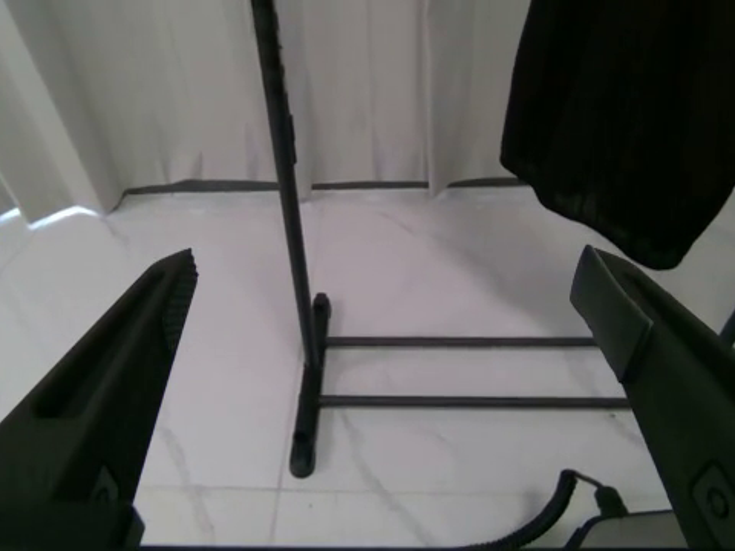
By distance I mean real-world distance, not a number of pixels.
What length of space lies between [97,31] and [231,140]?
412 mm

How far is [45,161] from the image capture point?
1.286 meters

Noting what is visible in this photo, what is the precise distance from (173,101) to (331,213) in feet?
1.724

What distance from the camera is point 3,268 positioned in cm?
121.7

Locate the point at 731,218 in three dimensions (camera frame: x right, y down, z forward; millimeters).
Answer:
(947, -150, 1337)

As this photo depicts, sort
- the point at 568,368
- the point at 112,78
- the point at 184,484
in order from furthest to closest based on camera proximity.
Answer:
the point at 112,78, the point at 568,368, the point at 184,484

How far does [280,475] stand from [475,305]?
1.785ft

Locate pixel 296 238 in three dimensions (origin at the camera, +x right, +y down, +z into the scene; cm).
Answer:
(-10.1, -5.3, 70.4)

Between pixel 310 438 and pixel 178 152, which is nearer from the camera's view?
pixel 310 438

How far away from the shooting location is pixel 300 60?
1.267 metres

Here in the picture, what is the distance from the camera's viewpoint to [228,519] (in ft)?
2.459

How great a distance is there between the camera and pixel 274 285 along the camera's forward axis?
1.161 meters

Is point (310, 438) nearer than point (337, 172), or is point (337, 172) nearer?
point (310, 438)

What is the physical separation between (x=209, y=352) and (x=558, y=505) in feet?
2.238

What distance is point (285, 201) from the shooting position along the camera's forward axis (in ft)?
2.184

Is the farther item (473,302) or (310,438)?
(473,302)

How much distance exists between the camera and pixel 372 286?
1.152m

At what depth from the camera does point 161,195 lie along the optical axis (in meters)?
1.464

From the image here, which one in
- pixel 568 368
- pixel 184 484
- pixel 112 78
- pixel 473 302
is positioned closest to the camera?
pixel 184 484

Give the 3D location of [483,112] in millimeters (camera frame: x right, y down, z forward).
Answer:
(313, -444, 1377)

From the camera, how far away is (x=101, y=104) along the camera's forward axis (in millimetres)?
1305

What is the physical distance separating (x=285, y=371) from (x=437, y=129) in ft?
2.549

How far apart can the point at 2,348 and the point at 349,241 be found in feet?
2.667
